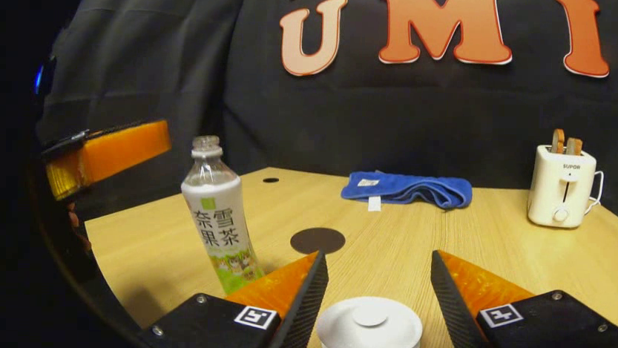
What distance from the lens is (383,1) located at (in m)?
0.540

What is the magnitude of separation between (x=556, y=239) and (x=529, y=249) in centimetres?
7.4

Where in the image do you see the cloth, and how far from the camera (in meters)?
[406,188], 0.546 meters

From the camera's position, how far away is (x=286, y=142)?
925mm

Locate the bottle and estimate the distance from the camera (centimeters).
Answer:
[219,220], 21.1 centimeters

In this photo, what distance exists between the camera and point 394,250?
360 millimetres

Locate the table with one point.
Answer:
[529, 265]

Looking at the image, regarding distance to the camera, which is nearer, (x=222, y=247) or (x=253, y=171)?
(x=222, y=247)

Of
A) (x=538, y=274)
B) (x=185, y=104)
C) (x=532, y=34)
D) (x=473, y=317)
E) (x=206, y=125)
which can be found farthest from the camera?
(x=206, y=125)

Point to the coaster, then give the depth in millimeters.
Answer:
(318, 241), 421 millimeters

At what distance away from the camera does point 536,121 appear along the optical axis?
0.376m

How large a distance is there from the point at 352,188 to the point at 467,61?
1.669 ft

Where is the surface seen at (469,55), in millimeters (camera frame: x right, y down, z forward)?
(397, -350, 436)

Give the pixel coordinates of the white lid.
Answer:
(370,331)

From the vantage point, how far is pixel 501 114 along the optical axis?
43.5 centimetres

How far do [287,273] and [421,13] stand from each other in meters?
0.751

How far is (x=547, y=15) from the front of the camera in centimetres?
22.7

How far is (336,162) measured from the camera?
2.632ft

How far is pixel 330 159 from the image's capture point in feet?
2.668

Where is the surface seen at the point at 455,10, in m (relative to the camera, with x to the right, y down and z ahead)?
(0.365, -0.517, 0.411)

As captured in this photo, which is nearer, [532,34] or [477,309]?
[477,309]

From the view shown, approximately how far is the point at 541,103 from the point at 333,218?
2.014ft
